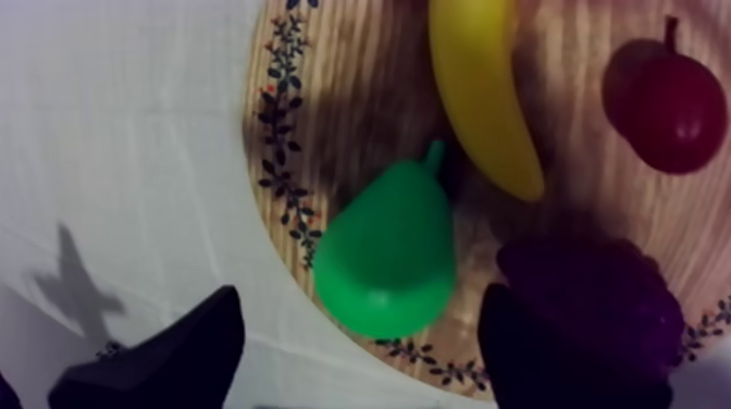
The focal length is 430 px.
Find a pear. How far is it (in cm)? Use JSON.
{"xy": [386, 256], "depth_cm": 17.3}
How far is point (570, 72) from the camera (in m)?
0.168
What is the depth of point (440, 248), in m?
0.181
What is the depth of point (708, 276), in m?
0.176
